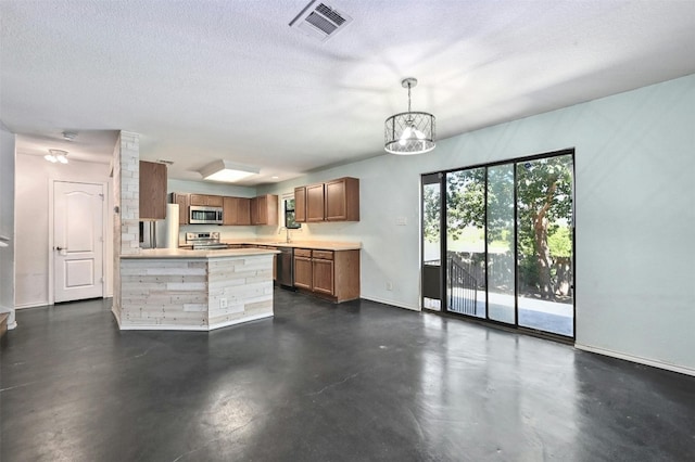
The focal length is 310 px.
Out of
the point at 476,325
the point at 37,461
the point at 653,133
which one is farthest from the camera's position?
the point at 476,325

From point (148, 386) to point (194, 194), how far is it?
18.8 ft

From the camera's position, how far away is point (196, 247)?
601cm

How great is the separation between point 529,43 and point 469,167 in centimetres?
212

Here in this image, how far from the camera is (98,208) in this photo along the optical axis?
5598mm

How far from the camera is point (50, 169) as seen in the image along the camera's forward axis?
204 inches

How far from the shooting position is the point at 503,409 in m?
2.15

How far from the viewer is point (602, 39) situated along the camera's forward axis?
6.86ft

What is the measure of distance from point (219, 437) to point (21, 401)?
1632mm

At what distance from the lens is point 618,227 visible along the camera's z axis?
297 cm

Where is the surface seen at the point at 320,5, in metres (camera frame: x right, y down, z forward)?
(-0.15, -1.25, 1.73)

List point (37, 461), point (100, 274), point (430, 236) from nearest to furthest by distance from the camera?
point (37, 461) < point (430, 236) < point (100, 274)

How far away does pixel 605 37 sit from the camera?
2.07m

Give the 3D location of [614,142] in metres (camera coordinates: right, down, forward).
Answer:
(2.55, -0.85, 2.99)

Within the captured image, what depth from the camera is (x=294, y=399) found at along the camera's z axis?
89.3 inches

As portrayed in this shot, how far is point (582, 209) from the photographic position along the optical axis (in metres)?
3.18

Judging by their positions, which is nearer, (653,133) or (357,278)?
(653,133)

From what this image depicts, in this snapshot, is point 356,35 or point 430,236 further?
point 430,236

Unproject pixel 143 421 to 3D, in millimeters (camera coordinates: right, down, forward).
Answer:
(-1311, 1227, 2008)

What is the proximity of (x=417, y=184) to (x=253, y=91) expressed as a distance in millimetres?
2788

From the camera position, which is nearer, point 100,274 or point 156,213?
point 156,213

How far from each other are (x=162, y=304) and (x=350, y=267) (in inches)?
114

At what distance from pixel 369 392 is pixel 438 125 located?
3.04 m
